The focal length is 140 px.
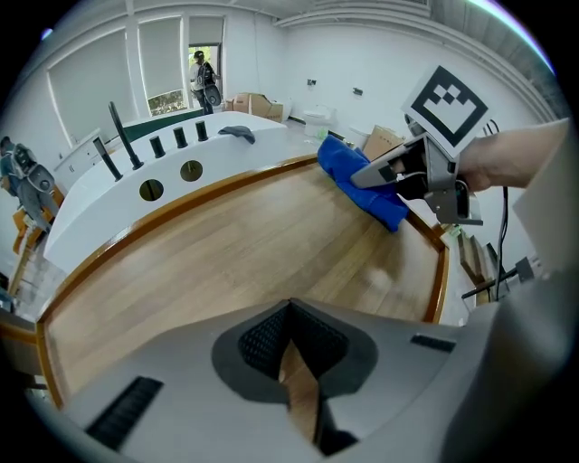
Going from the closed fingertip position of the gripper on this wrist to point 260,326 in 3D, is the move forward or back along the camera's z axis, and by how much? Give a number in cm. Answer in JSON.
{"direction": "back", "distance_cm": 4.1}

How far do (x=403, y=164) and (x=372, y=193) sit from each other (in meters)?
0.06

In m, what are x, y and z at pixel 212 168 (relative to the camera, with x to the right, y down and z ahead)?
(-0.383, -0.321, 0.595)

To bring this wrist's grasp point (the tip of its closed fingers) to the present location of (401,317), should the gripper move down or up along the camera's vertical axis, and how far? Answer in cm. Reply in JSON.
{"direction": "down", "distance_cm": 3.9}

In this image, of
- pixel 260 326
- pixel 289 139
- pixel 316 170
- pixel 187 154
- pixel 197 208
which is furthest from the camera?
pixel 289 139

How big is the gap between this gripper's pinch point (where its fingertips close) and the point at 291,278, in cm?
1.6

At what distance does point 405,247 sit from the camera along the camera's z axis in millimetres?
159

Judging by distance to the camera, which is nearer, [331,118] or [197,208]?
[197,208]

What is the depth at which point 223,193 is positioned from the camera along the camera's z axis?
157mm

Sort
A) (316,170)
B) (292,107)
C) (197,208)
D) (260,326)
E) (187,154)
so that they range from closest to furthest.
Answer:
(260,326) → (197,208) → (316,170) → (187,154) → (292,107)

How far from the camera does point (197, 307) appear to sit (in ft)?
0.30

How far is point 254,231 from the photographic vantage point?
13.7 cm

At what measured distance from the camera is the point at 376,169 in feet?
0.47

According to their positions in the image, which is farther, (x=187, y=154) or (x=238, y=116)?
(x=238, y=116)

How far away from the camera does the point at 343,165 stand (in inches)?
7.06

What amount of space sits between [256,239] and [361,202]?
152mm

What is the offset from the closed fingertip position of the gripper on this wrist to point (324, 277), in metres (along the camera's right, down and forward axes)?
(0.025, -0.012, 0.013)

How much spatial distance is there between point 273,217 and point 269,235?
0.94 inches

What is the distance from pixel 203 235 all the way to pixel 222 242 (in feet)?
0.07

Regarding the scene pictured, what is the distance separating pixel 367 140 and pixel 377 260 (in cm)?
220.8

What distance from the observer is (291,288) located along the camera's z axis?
0.12m

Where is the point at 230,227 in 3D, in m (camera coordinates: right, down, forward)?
(-0.061, -0.006, 0.135)

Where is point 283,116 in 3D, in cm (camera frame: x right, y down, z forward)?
(-12.3, -269.3, 258.9)

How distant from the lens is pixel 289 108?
2600mm

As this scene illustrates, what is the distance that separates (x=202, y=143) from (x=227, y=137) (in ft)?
0.40

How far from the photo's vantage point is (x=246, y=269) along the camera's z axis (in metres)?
0.12
